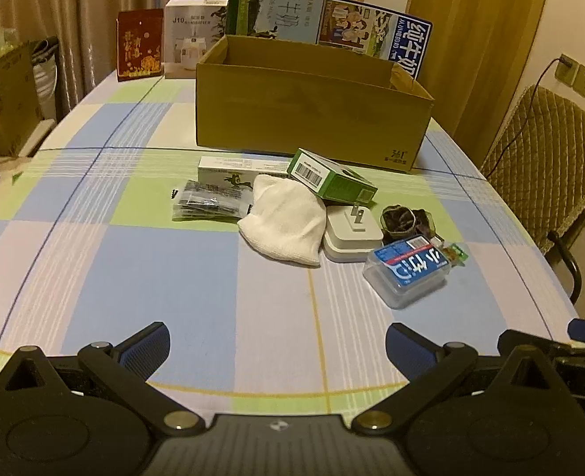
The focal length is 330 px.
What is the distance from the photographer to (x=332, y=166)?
0.34 m

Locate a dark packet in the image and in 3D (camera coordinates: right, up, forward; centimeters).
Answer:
(210, 201), at (-8.7, 3.9, 34.4)

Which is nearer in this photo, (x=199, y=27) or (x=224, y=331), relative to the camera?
(x=224, y=331)

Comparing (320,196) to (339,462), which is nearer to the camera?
(339,462)

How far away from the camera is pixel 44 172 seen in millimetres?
376

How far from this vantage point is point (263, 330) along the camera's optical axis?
268 millimetres

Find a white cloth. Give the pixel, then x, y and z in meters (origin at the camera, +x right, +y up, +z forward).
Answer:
(284, 226), at (-0.008, 0.012, 0.328)

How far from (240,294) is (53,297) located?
18.2 cm

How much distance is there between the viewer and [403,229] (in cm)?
34.4

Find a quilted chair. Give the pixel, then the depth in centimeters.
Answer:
(552, 167), 72.0 centimeters

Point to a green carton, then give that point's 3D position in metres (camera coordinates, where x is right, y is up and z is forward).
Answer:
(330, 179), at (0.038, 0.058, 0.321)

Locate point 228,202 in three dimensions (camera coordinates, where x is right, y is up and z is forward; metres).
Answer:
(-0.069, 0.039, 0.351)

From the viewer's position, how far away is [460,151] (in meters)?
0.62

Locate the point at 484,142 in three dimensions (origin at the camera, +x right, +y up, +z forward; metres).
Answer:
(0.718, 0.357, 1.043)

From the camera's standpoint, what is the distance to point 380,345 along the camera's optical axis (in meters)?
0.27

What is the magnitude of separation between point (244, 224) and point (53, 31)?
174.1 cm

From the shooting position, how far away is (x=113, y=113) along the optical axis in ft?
1.70

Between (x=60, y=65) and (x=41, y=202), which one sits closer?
(x=41, y=202)

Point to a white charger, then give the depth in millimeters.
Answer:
[353, 234], 332 millimeters

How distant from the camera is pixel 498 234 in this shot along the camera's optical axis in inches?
16.97

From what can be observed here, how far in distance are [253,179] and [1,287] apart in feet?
1.02

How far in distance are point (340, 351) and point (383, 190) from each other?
267mm

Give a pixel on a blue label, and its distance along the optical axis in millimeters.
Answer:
[411,270], 300 millimeters
